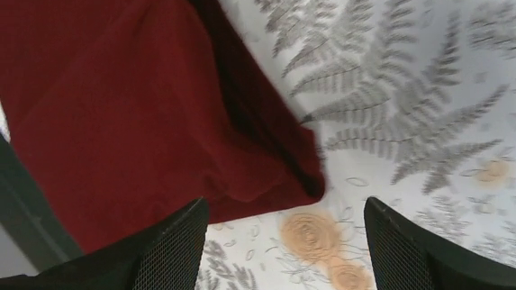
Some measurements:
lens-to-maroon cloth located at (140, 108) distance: 226mm.
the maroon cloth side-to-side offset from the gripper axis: Left by 93mm.
